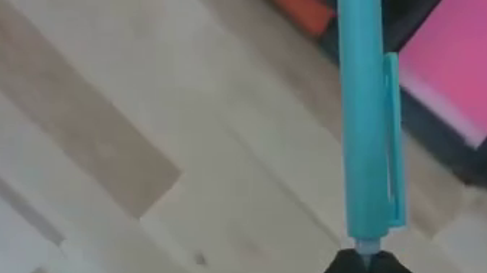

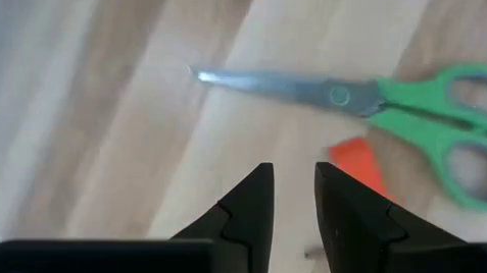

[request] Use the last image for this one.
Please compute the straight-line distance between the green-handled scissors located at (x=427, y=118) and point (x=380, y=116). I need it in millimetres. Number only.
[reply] 26
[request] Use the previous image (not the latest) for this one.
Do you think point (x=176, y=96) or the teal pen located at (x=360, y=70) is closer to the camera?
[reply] teal pen located at (x=360, y=70)
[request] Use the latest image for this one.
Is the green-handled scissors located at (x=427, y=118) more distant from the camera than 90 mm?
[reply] Yes.
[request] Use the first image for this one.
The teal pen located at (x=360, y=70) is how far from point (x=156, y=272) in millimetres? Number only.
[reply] 265
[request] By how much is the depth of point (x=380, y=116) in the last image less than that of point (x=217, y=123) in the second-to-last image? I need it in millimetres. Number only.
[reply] 149
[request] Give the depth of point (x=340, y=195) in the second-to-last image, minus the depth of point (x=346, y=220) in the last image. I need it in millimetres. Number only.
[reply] 228
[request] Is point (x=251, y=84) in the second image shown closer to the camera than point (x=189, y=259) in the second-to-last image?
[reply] Yes.
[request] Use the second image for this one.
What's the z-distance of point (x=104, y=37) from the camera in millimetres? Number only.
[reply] 182
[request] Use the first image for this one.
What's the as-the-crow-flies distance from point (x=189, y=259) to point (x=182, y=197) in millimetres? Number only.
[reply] 43
